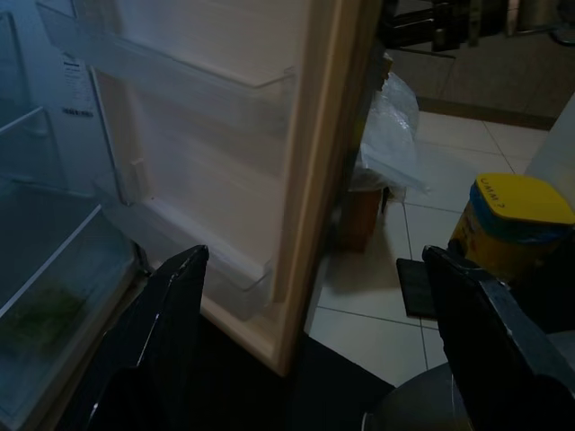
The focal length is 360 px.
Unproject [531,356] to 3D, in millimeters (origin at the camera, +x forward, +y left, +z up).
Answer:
(66, -45, -27)

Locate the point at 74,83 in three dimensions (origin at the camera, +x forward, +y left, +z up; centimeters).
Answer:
(65.6, 40.3, 24.3)

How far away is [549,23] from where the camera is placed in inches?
14.57

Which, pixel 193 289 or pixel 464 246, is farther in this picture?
pixel 464 246

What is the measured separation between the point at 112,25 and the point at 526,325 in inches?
23.46

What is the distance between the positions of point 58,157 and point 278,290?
0.580m

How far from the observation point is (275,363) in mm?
729

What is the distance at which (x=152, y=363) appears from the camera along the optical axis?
0.067 metres

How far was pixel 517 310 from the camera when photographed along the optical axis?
0.076 metres

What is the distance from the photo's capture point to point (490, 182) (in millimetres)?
1090

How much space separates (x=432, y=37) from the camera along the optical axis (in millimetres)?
422

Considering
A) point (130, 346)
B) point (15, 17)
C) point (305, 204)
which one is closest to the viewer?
point (130, 346)

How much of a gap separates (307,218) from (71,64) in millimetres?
543

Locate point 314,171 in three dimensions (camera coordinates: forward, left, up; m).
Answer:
(0.392, -0.028, 0.046)

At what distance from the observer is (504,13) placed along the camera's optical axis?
39.0 centimetres

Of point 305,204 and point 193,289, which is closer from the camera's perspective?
point 193,289

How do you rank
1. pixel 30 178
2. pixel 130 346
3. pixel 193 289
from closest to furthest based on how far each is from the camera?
pixel 130 346
pixel 193 289
pixel 30 178

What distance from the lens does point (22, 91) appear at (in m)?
0.680

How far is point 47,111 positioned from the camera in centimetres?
69.9

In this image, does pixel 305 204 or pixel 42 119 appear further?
pixel 42 119

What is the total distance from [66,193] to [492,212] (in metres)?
1.095

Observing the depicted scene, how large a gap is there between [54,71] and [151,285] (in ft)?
2.446

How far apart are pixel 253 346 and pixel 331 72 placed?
58.9 cm
